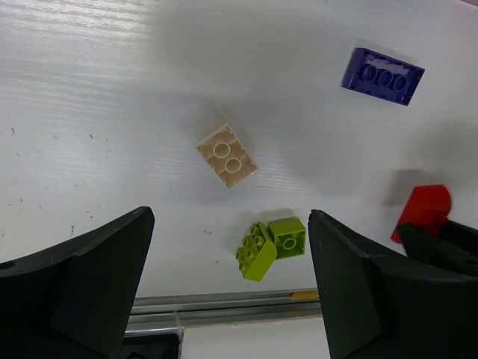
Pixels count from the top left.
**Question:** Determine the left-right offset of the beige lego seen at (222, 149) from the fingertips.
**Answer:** left: 0.7 centimetres

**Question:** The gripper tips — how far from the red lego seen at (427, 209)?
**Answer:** 21.1 centimetres

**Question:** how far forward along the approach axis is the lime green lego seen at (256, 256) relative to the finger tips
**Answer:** 3.7 centimetres

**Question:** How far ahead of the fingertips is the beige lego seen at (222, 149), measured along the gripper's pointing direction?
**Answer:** 8.0 centimetres

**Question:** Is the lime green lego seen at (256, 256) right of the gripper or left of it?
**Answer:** right

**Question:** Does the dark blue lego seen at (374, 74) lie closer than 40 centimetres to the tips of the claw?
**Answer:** yes

